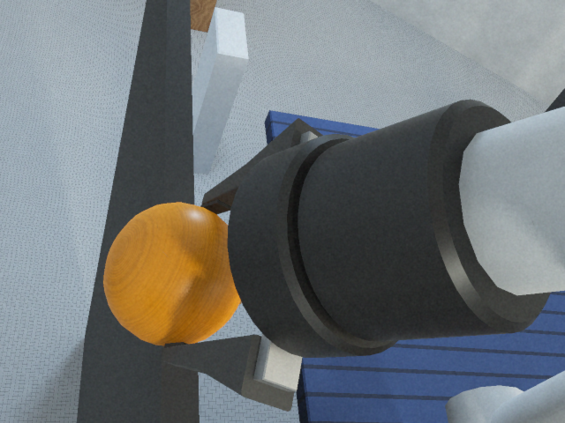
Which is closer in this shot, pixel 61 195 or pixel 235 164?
pixel 61 195

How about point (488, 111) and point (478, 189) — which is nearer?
point (478, 189)

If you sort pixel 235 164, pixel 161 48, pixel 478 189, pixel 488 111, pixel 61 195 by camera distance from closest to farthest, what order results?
1. pixel 478 189
2. pixel 488 111
3. pixel 161 48
4. pixel 61 195
5. pixel 235 164

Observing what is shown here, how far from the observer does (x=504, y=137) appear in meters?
0.184

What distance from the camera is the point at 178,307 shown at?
289mm

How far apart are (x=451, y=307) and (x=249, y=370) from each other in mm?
88

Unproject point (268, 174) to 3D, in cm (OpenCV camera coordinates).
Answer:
(-0.5, -1.3, 23.3)

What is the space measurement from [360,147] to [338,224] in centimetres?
2.8

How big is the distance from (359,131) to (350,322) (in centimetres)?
78.8

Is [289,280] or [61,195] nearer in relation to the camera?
[289,280]

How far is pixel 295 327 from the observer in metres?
0.224

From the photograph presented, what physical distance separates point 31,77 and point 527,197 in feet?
6.302

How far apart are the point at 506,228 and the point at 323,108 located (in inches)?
81.29

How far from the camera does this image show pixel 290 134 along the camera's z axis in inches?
11.19

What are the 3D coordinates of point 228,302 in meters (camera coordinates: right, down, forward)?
(-0.025, 0.042, 0.302)

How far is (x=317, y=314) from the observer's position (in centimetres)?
21.8

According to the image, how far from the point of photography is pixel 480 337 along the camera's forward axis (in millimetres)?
808

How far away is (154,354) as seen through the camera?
0.382 meters

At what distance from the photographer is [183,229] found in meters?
0.295

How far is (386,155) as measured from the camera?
0.647ft

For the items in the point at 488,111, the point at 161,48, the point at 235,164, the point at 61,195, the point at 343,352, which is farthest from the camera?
the point at 235,164

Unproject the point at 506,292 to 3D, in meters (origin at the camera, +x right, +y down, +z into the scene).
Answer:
(0.066, 0.024, 0.193)

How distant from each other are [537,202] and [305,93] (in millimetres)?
2098
